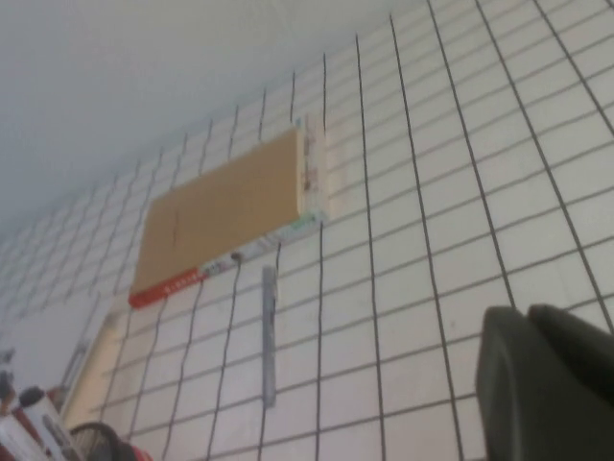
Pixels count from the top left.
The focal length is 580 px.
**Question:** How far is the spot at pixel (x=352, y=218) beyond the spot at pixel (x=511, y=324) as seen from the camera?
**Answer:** Depth difference is 40.5 centimetres.

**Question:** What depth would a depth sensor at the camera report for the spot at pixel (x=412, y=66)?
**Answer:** Around 60.8 centimetres.

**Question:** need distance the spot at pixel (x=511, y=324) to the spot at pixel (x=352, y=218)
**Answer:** Looks like 40.7 centimetres.

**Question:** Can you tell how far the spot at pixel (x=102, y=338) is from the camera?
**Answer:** Approximately 62.9 centimetres.

